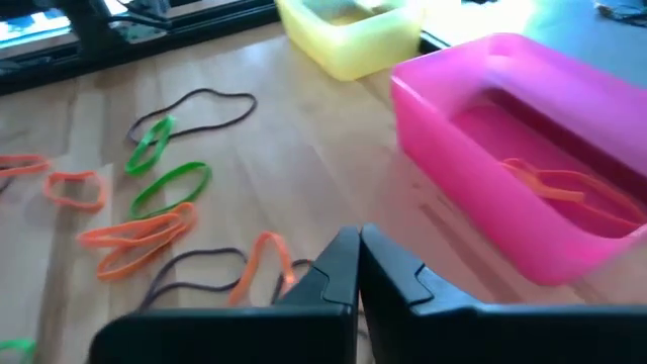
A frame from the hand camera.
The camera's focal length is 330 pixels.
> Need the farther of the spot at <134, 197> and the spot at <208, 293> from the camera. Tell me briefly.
the spot at <134, 197>
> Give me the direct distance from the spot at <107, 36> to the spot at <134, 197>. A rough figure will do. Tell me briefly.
About 291 mm, straight-line.
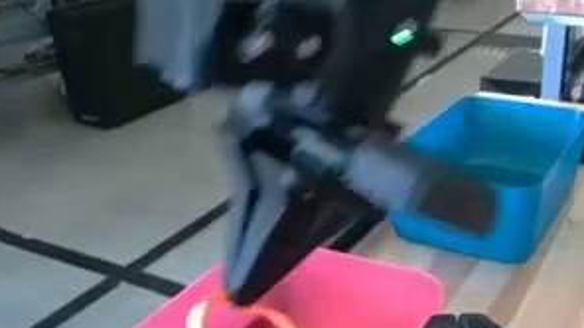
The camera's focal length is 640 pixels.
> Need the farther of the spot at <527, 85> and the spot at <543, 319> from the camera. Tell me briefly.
the spot at <527, 85>
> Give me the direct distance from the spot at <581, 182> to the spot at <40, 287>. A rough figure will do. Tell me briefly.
About 1917 mm, straight-line.
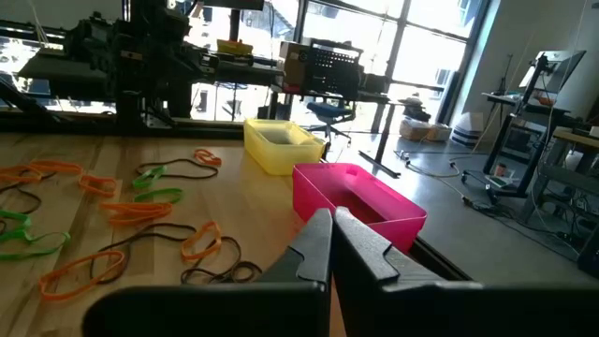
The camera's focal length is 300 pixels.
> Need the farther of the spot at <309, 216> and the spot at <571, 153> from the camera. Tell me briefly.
the spot at <571, 153>
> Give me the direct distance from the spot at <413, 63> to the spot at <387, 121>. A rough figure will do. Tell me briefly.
About 1607 mm, straight-line.
